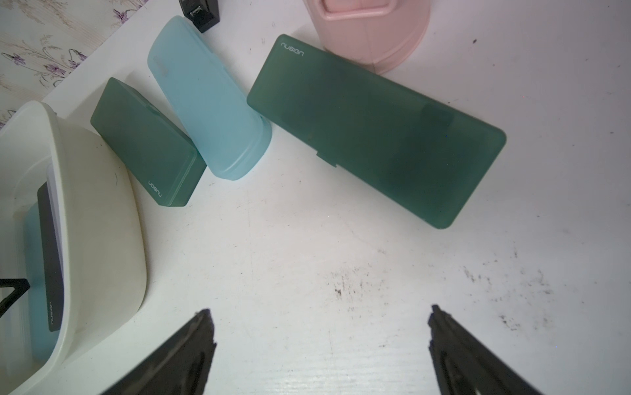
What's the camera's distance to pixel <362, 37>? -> 154 millimetres
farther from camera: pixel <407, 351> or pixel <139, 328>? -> pixel <139, 328>
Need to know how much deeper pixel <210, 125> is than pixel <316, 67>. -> 48 millimetres
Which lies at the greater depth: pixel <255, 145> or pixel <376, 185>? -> pixel <255, 145>
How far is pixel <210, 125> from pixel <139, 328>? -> 239 millimetres
